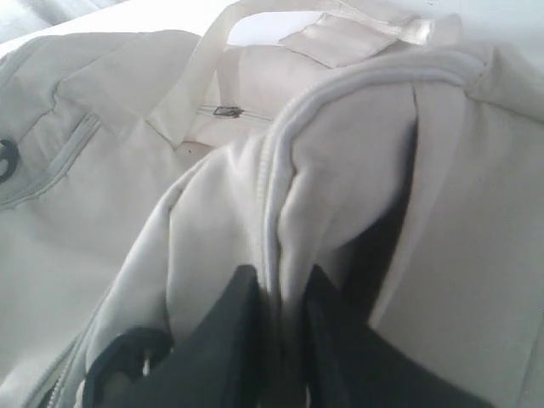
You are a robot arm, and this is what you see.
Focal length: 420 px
Distance from camera to pixel (227,68) minus distance to pixel (28,304): what is it? (in cm) No need to be exact. Number only.
Answer:
5
Along the viewing direction, how far away is pixel (287,50)? (in cm) No need to be exact. Number only.
Answer:
36
camera to pixel (464,329) distance pls
(in cm) No need to be exact. Number only.
Answer:
18
Identify whichever of pixel (484,250) and pixel (325,355) lies farther from the camera.
Answer:
pixel (484,250)
